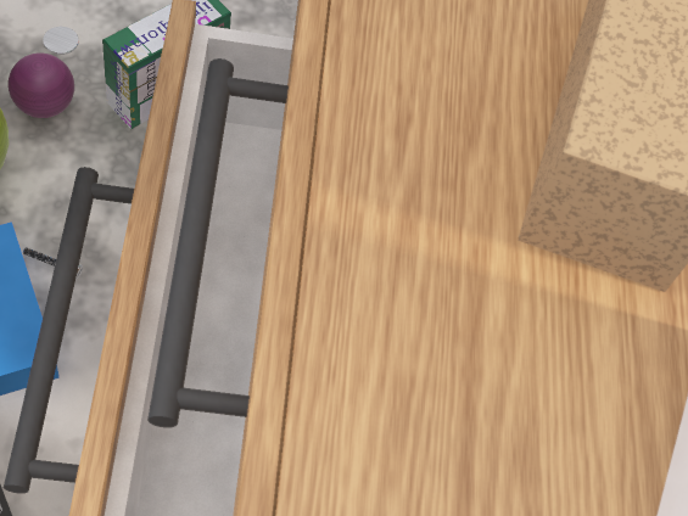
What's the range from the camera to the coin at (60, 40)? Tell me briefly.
About 80.6 cm from the camera.
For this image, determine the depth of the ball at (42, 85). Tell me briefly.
The ball at (42, 85) sits about 74.0 cm away.
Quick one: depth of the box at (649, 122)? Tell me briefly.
Looks like 37.4 cm.
